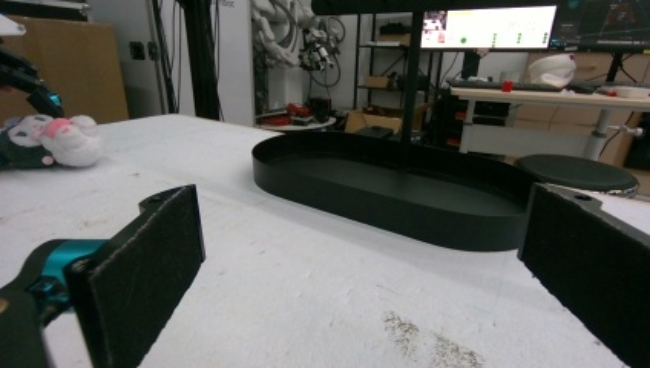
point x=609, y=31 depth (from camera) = 138 cm
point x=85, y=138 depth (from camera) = 37 cm
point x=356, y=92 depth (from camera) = 336 cm
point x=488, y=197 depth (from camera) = 33 cm
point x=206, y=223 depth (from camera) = 27 cm
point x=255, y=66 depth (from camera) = 293 cm
